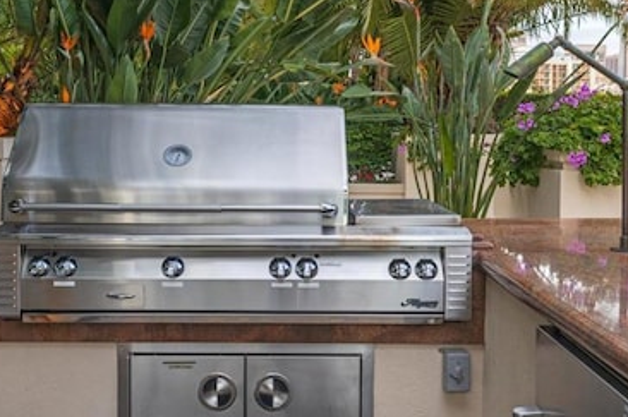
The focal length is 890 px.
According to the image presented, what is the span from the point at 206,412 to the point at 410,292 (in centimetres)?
70

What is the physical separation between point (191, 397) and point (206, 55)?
5.31 feet

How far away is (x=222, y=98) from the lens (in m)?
4.56

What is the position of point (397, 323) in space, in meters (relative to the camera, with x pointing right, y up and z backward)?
(0.24, -0.34, -2.64)

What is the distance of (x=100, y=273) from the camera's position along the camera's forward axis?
8.35 feet

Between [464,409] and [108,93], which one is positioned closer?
[464,409]

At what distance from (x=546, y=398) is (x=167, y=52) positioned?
8.22 feet

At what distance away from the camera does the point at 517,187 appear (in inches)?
240

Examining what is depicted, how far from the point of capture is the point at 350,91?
4.49 meters

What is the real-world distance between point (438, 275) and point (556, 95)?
2.49 m

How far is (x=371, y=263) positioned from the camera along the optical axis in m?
2.58

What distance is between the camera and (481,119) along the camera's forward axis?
4.39 metres

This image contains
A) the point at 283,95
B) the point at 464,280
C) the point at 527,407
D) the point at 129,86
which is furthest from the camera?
the point at 283,95

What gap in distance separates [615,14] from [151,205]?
11.2 m

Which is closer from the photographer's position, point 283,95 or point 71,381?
point 71,381

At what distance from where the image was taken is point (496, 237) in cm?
297

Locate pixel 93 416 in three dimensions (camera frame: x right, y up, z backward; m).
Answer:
(-0.67, -0.63, -2.69)

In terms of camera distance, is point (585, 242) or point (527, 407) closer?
point (527, 407)

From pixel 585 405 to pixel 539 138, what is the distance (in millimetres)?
3898

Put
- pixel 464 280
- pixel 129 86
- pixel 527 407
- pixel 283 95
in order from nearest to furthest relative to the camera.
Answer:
pixel 527 407, pixel 464 280, pixel 129 86, pixel 283 95

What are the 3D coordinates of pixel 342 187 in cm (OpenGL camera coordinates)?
(9, 6, -272)

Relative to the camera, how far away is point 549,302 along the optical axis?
1904 millimetres

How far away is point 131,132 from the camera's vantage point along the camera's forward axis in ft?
9.04
